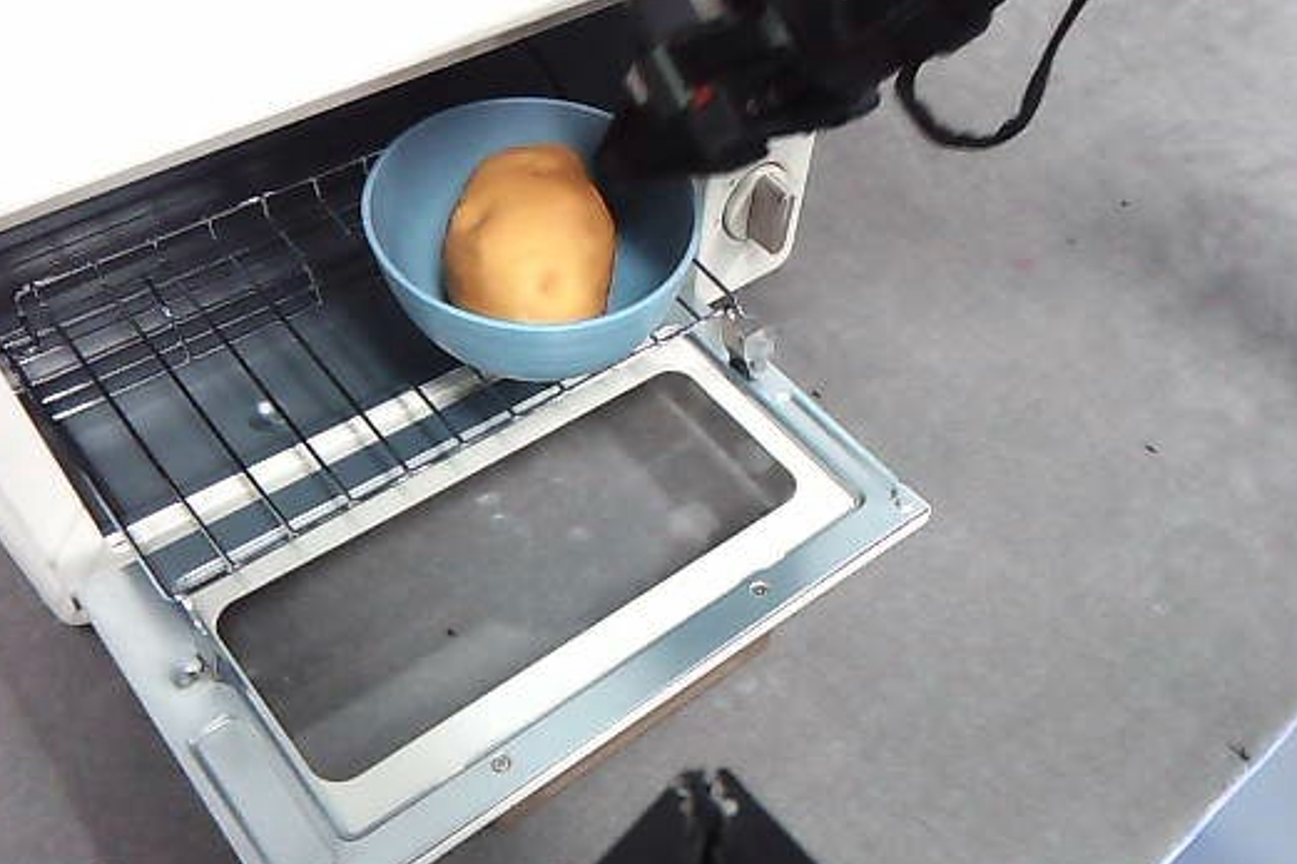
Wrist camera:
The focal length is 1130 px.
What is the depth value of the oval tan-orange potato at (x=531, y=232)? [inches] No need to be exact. The depth is 16 inches.
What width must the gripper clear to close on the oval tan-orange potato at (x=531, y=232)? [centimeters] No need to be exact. About 6 centimeters across.
